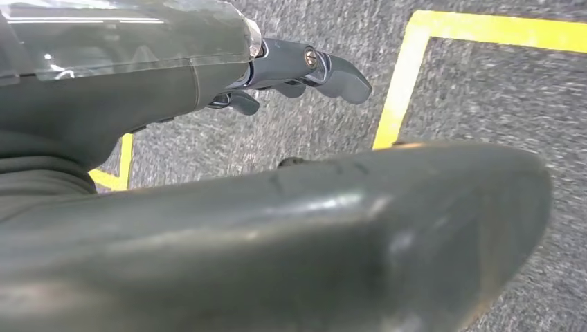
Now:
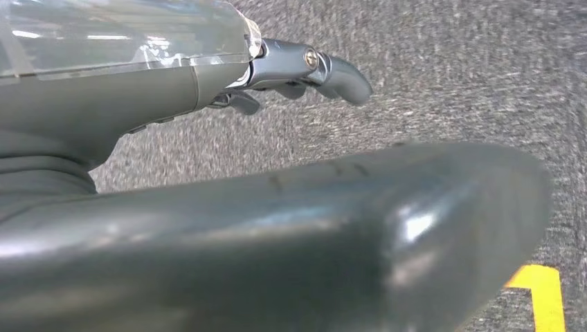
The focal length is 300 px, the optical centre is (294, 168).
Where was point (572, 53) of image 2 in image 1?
out of view
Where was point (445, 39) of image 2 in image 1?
out of view
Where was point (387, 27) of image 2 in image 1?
out of view
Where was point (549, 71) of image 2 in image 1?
out of view
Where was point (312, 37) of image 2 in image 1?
out of view
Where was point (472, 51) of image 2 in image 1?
out of view
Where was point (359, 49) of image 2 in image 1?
out of view
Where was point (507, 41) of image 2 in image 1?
out of view
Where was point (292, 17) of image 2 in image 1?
out of view
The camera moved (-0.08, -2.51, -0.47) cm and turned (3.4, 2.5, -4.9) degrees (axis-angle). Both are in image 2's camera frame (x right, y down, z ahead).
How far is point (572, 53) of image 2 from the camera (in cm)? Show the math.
Match in image 1: out of view, so can't triangulate
Depth ≈ 21.9 cm
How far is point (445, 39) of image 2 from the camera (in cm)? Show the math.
Match in image 1: out of view, so can't triangulate
Depth ≈ 24.5 cm
